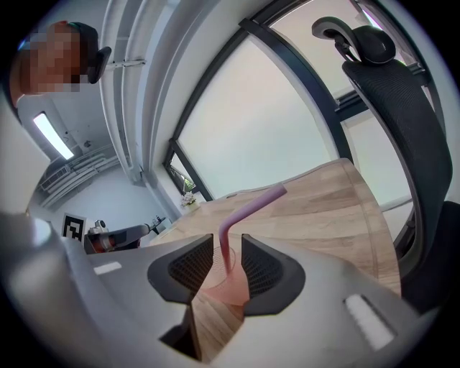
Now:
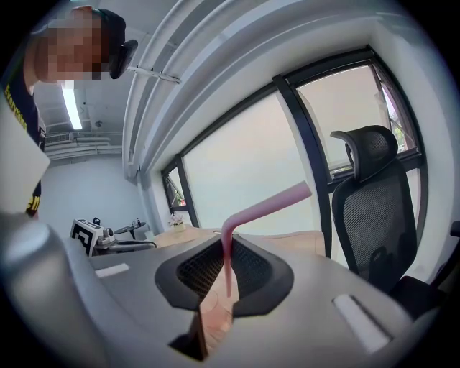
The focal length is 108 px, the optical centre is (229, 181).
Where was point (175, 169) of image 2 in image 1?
[174, 155]
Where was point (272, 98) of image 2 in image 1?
[246, 44]
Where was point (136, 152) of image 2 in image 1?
[132, 154]
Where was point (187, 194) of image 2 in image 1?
[193, 174]
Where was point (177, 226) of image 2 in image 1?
[191, 205]
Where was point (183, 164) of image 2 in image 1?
[180, 147]
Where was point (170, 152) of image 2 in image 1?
[163, 140]
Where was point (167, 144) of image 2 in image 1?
[156, 132]
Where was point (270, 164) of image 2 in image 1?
[267, 110]
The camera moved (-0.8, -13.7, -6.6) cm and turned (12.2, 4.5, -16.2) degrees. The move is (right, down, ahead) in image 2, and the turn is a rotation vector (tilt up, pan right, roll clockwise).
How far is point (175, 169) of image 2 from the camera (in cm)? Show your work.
Same point in image 1: (174, 155)
Lens distortion: small
With the camera's turn undone = (174, 155) rotated by (-12.2, -4.5, 16.2) degrees = (172, 162)
Disparity in y = 162 - 169 = -7 px, too small to triangulate
Estimated depth ≈ 196.9 cm
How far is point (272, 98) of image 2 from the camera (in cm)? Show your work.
Same point in image 1: (246, 44)
Lens distortion: too large to triangulate
Estimated depth ≈ 76.0 cm
